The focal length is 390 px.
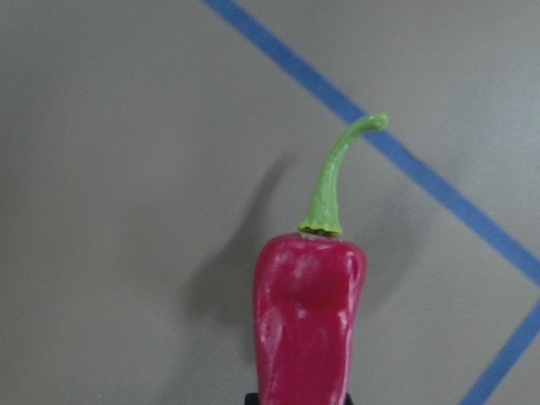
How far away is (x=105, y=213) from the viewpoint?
18.5 centimetres

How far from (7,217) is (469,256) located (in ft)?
0.72

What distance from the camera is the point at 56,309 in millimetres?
185

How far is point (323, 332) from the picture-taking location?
14.0 centimetres

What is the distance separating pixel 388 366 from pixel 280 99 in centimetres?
13.7

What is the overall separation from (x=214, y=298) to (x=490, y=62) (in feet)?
0.57

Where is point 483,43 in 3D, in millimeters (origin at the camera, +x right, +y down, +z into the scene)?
(104, -78, 190)

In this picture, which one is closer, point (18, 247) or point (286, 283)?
point (286, 283)

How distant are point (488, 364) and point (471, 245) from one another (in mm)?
57

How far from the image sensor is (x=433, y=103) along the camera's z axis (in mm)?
189

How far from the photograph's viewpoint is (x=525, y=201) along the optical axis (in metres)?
0.19

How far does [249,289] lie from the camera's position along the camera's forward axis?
0.19 metres

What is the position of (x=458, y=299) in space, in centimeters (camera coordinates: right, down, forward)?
(9.0, 4.5, 18.7)

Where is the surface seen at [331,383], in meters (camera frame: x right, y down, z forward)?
(0.022, 0.063, 0.138)

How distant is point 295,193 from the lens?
0.616 feet

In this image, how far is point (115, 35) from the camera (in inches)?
7.35

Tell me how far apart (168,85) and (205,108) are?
21mm

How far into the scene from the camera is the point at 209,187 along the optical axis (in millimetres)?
185

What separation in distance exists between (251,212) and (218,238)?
0.80 inches

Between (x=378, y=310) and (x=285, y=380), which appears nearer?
(x=285, y=380)

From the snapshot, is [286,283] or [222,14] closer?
[286,283]
